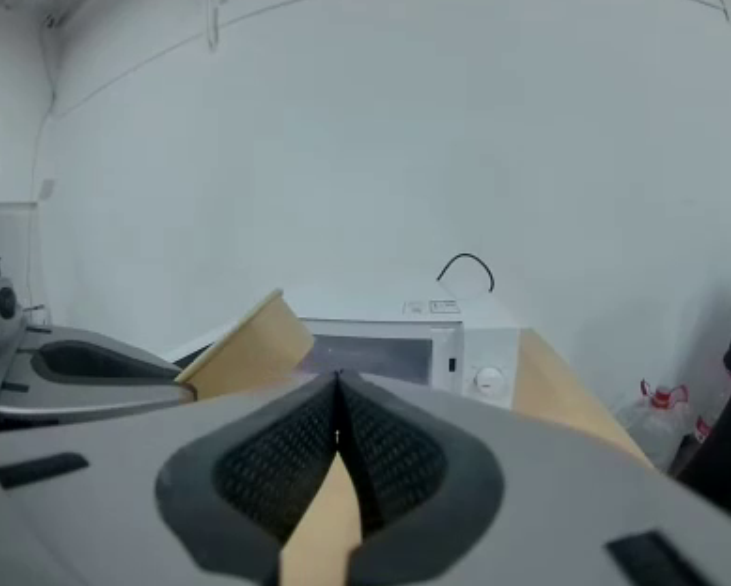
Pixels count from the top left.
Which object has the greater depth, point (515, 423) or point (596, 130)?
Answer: Point (596, 130)
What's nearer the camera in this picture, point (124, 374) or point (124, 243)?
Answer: Point (124, 374)
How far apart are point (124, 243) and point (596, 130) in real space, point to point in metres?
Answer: About 2.109 m
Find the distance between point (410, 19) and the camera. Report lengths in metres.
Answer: About 0.696 m
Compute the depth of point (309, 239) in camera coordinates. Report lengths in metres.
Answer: About 0.986 m
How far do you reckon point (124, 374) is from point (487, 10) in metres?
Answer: About 1.270 m
